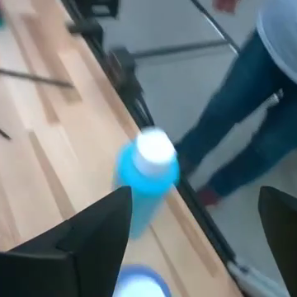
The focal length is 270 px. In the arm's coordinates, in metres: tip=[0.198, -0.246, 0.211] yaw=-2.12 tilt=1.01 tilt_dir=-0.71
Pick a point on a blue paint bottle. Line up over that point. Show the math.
Blue paint bottle: at (147, 172)
Where the gripper would land: (134, 287)
Offset right in the picture ≈ -0.013 m, ignoring height (the point only appears right of the landing spot because of the viewpoint)
Offset up in the picture ≈ 0.054 m
Picture right, in the arm's axes = (cos(yaw), sin(yaw)) = (cos(-2.12), sin(-2.12)) = (-0.522, -0.853)
Picture up, in the arm's axes = (-sin(yaw), cos(yaw)) = (0.853, -0.522)
Move = offset right × picture right + offset up × picture up = -0.013 × (-0.522, -0.853) + 0.054 × (0.853, -0.522) = (0.053, -0.017) m
Goal = tip + move = (0.198, -0.246) + (0.053, -0.017) = (0.251, -0.263) m
Length of the move = √(0.053² + (-0.017)²) = 0.056 m
Lined up to begin with (within 0.02 m)? 0.056 ≥ 0.02, so no
